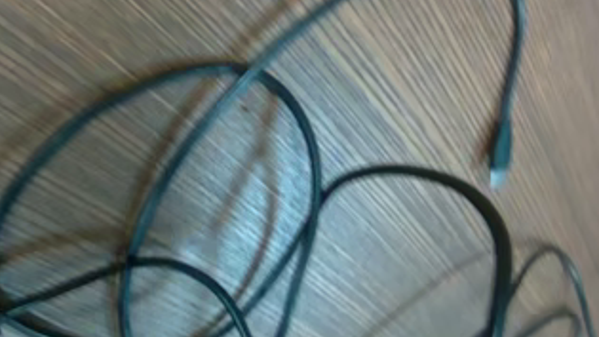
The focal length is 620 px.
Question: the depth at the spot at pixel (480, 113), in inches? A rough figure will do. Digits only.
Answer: 11

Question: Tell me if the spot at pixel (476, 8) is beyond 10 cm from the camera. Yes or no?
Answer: Yes.

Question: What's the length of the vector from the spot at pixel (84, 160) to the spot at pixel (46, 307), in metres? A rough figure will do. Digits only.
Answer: 0.05

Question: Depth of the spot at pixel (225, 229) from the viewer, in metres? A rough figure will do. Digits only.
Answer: 0.21

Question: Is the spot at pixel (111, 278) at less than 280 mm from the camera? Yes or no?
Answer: Yes.

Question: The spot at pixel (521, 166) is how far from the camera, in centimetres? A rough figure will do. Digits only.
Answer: 31

